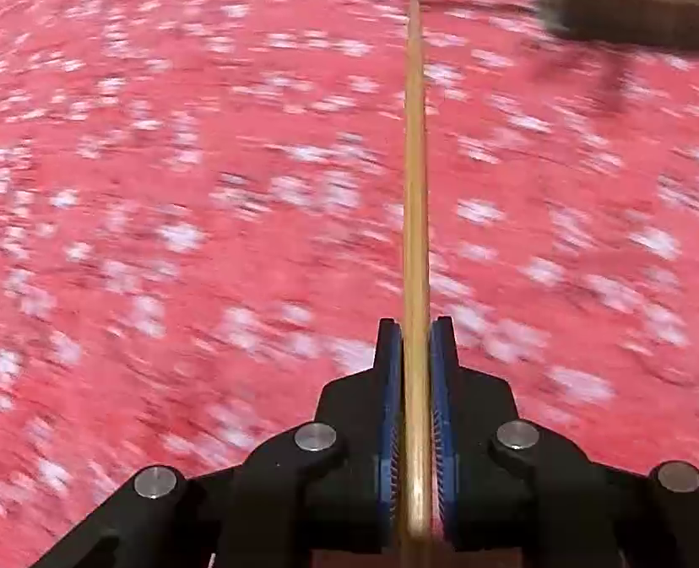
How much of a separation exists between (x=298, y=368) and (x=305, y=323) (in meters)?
0.013

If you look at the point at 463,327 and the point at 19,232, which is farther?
the point at 19,232

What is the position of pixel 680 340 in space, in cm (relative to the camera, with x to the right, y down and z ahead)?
(9.0, 1.9, 12.3)

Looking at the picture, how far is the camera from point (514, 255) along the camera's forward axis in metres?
0.143

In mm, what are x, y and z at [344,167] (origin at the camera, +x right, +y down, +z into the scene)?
(-2, -37, 165)

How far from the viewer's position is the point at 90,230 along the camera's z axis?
0.534 feet

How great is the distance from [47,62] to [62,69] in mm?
18

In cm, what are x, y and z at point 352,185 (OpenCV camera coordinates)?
(0.1, -3.1, 16.2)

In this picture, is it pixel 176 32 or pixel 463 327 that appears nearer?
pixel 463 327

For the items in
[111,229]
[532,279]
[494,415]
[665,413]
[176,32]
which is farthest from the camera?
[176,32]

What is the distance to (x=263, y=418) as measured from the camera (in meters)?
0.128

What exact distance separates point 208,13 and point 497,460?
0.235m

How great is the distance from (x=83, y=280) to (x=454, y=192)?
0.401 feet

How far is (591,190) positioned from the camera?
15.1cm

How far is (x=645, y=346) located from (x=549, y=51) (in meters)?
0.131

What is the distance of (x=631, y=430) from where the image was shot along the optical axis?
0.376 ft

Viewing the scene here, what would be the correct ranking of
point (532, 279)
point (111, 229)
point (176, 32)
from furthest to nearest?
point (176, 32)
point (111, 229)
point (532, 279)

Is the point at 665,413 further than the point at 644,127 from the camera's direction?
No

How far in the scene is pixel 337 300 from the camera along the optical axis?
143mm

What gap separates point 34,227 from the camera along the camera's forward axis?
0.545 ft

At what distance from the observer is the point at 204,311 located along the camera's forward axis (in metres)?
0.144

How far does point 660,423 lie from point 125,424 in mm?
140

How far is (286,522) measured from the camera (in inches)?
2.48
